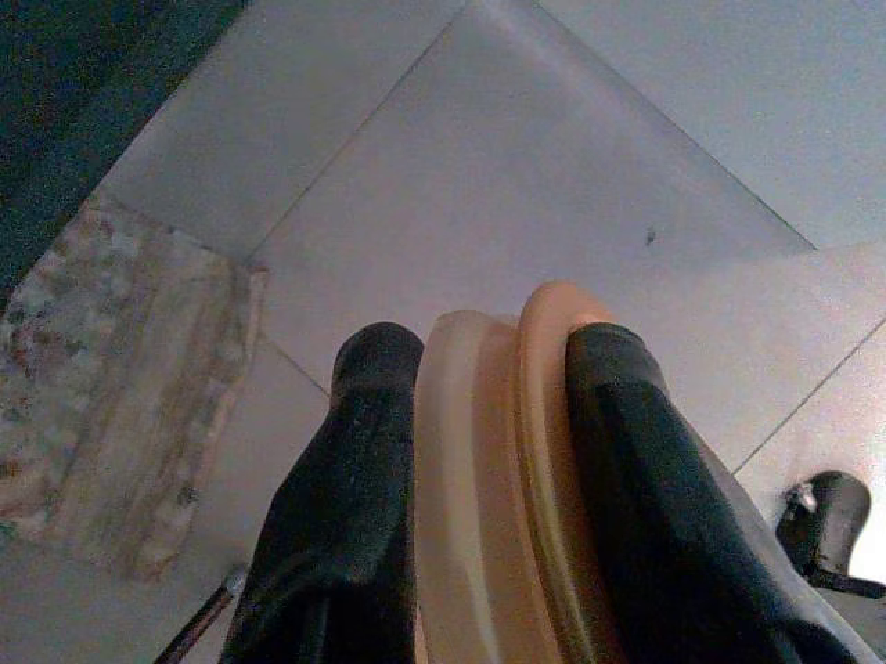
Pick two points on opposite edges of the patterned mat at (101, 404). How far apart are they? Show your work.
True size ~ 38.0 cm
Edges: (51, 543), (166, 227)
Apparent size = sqrt((166 - 51)**2 + (543 - 227)**2) = 336 px
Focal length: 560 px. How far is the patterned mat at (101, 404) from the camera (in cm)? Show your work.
Distance = focal length * true size / apparent size = 560 * 38.0 / 336 = 63.3 cm
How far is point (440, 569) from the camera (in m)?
0.067
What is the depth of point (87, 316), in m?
0.615
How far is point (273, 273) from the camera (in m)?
0.639
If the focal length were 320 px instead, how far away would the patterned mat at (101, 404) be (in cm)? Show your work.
Distance = focal length * true size / apparent size = 320 * 38.0 / 336 = 36.2 cm
